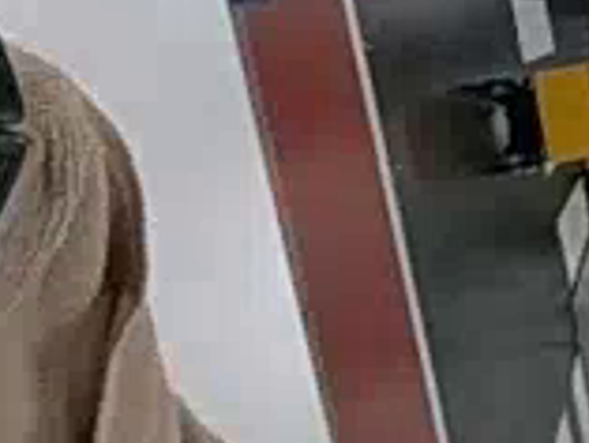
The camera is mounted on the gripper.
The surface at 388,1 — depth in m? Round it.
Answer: About 3.7 metres from the camera.
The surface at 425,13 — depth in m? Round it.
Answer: About 4.2 metres from the camera.
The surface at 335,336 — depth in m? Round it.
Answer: About 2.7 metres from the camera.
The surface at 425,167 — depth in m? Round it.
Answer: About 3.8 metres from the camera.
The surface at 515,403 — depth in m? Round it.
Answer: About 4.6 metres from the camera.
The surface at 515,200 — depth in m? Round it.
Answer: About 5.4 metres from the camera.
